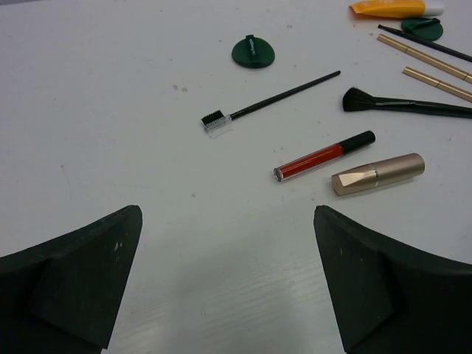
Suppose the photo fades out column by column, beginning on the left. Is the gold tube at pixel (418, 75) gone before the middle of the picture?

No

If someone looks at a mirrored copy of this photo, which side, right or left, should they search for the gold tube?

Left

